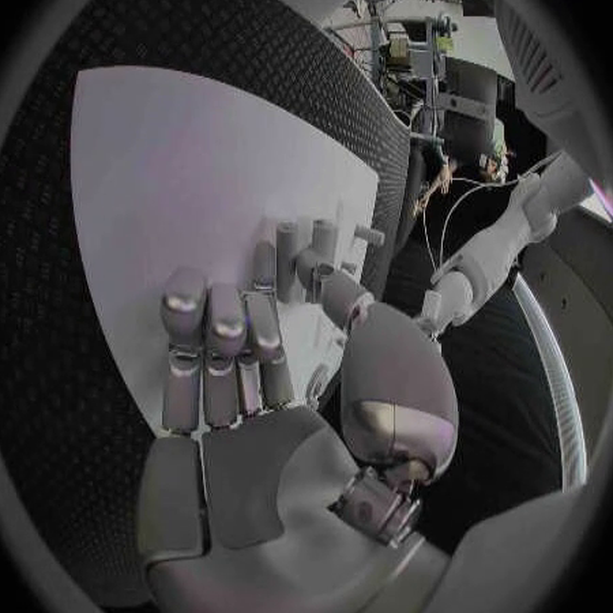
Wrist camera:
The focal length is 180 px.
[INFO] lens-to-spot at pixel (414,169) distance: 109 cm
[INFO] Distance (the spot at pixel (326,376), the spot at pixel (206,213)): 31 cm
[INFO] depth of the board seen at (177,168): 7 cm
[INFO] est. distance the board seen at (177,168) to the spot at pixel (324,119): 15 cm
